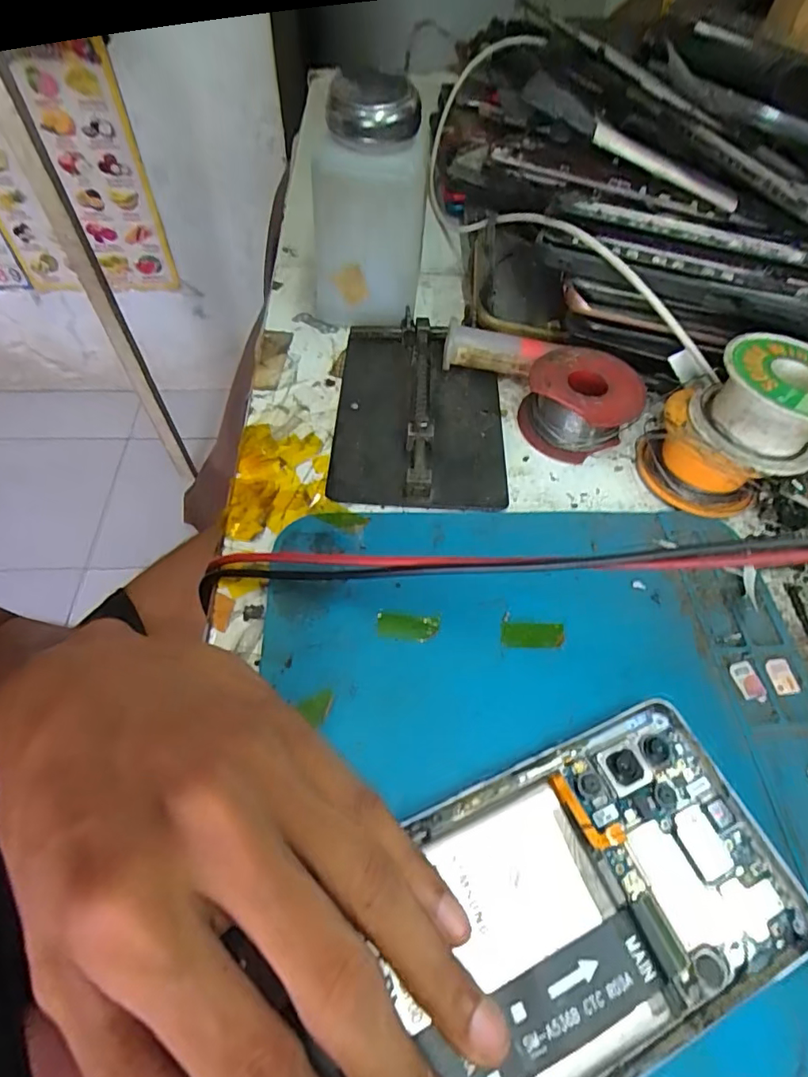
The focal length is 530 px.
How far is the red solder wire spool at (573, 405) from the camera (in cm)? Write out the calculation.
Edge pixels: (519, 406), (645, 406)
Real size ≈ 6.0 cm
Size in pixels = 645 − 519 = 126 px
Distance = focal length × real size ÷ size in pixels = 530 × 6.0 ÷ 126 = 25.2 cm
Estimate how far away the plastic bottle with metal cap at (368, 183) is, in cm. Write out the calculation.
Edge pixels: (368, 69), (368, 325)
Real size ≈ 12.5 cm
Size in pixels = 325 − 69 = 256 px
Distance = focal length × real size ÷ size in pixels = 530 × 12.5 ÷ 256 = 25.9 cm
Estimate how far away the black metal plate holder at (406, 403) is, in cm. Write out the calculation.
Edge pixels: (417, 318), (416, 508)
Real size ≈ 9.1 cm
Size in pixels = √((417 − 416)² + (508 − 318)²) = 190 px
Distance = focal length × real size ÷ size in pixels = 530 × 9.1 ÷ 190 = 25.4 cm
